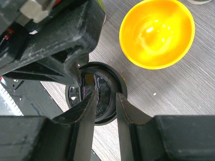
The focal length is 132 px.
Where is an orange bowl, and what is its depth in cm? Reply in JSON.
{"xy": [157, 34], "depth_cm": 23.7}
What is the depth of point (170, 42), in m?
0.226
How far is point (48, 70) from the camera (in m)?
0.122
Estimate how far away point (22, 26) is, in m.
0.080
